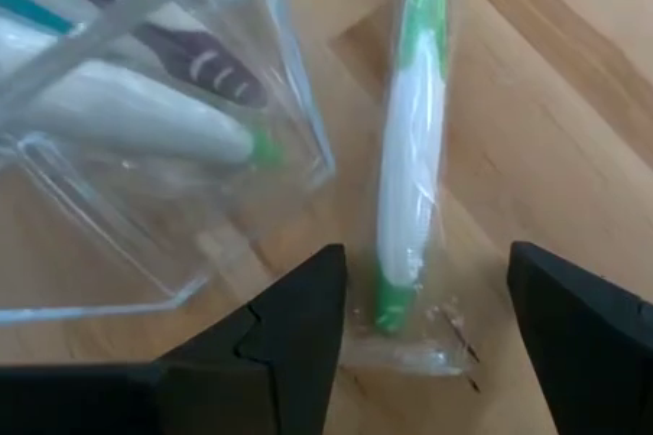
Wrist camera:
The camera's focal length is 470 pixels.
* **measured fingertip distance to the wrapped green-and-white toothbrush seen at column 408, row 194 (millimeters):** 18
